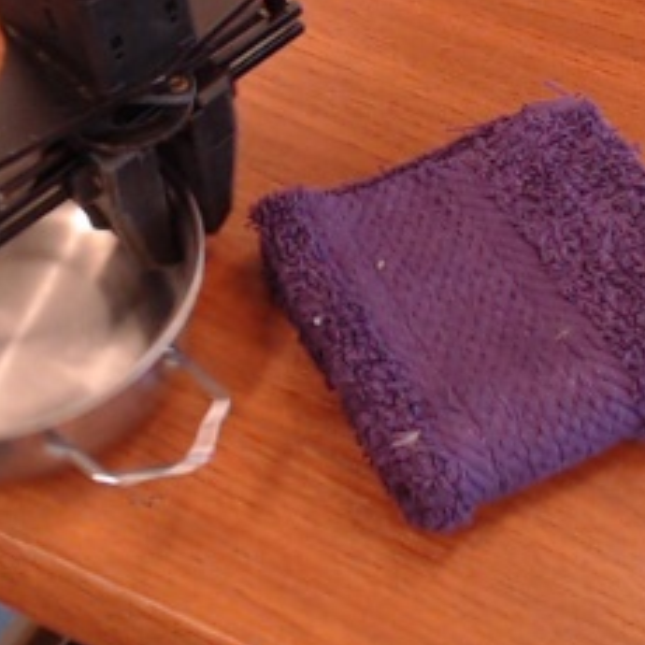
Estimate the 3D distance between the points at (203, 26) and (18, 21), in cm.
4.3
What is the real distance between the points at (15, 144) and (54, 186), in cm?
2.2
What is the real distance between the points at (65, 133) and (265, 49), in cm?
6.6
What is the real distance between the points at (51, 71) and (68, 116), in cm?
1.6
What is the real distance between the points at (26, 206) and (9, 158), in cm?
2.0
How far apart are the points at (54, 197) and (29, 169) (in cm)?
0.9
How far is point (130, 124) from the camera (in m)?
0.412
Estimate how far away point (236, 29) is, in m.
0.433
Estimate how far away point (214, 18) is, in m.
0.410
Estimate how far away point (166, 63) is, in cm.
40.0
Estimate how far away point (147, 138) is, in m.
0.420
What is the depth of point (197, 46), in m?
0.406
